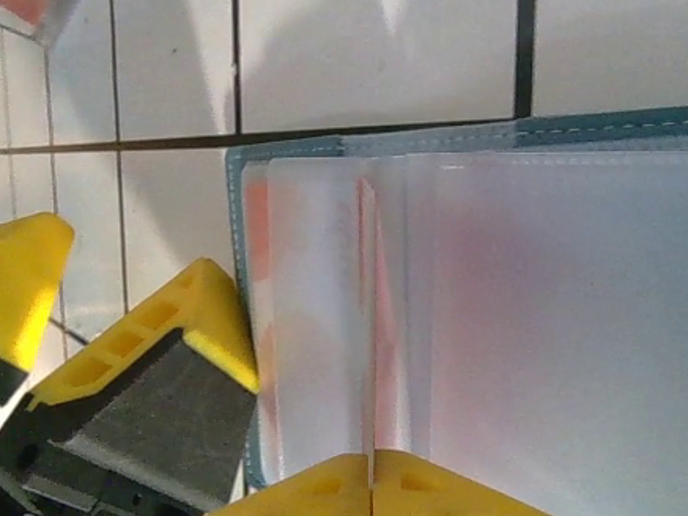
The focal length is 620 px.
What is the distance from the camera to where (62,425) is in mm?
140

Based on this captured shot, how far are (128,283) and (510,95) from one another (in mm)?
204

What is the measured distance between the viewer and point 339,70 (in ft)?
0.484

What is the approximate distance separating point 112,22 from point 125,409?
7.01 inches

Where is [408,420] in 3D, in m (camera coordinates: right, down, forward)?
(0.013, 0.033, 0.126)

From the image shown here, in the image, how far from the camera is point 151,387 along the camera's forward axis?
0.150 metres

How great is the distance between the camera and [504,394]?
0.107 meters

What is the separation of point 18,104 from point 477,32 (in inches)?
14.12

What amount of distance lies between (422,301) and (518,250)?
24 mm

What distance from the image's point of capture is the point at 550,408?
0.331 feet

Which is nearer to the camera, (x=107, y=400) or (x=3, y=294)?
(x=107, y=400)

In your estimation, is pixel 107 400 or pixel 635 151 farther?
pixel 107 400

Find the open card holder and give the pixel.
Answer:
(592, 346)

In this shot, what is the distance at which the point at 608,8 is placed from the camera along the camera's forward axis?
96 mm

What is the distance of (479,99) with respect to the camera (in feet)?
0.384

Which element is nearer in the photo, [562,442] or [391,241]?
[562,442]

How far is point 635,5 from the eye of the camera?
9.3cm

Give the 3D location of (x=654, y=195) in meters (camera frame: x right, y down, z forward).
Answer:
(0.044, -0.009, 0.087)
